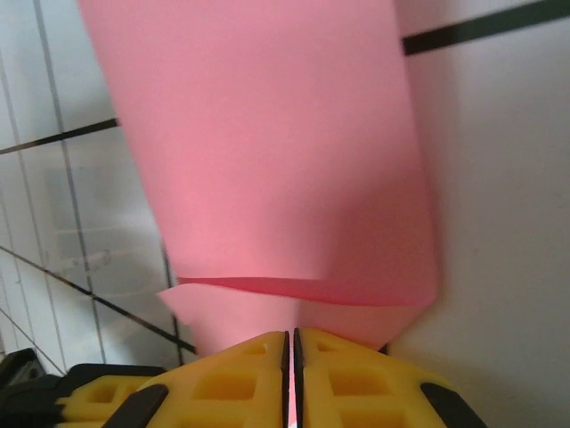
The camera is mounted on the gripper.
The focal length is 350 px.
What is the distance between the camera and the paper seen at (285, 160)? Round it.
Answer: It's 0.09 meters away.
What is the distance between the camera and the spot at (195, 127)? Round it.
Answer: It's 0.11 meters away.
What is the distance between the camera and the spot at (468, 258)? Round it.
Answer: It's 0.07 meters away.
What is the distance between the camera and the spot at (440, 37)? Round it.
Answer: It's 0.07 meters away.
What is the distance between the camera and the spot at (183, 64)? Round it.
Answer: It's 0.11 meters away.
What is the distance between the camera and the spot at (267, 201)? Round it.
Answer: It's 0.10 meters away.
